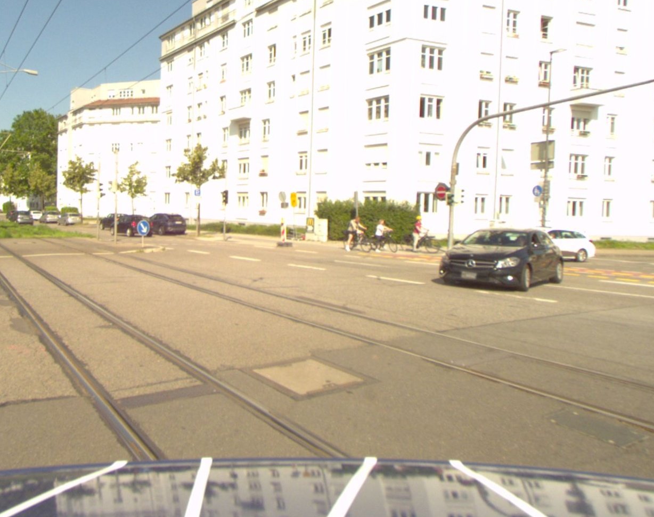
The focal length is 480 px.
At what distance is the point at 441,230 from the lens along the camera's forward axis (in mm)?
30987

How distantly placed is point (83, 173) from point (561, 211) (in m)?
40.5

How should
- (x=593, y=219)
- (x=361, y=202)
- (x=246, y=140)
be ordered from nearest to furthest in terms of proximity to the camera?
(x=361, y=202) → (x=593, y=219) → (x=246, y=140)

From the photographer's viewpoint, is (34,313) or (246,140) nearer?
(34,313)

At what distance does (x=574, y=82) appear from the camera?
34.8 meters

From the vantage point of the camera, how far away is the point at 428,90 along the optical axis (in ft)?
96.4

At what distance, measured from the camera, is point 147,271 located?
12349 millimetres

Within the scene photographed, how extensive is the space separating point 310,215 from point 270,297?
24832 millimetres

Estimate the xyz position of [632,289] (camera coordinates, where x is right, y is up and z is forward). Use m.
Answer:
(7.82, -0.72, 15.62)

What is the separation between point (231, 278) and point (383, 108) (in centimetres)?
2088

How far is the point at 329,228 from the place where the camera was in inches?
1251

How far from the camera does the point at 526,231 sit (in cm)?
3418

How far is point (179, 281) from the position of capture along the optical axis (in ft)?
35.3

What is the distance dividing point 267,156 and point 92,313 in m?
31.2

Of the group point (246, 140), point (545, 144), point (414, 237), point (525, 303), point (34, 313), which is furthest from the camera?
point (246, 140)

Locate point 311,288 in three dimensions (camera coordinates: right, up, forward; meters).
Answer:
(-0.49, -0.67, 11.58)

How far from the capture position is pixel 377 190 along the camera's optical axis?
30391 millimetres

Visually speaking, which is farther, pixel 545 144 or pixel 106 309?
pixel 545 144

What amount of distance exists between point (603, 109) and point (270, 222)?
22963mm

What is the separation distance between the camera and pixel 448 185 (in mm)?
30713

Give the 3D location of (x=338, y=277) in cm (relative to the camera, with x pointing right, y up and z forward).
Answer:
(17, -51, 1399)

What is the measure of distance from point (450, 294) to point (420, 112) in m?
24.4

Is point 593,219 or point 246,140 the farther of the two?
point 246,140
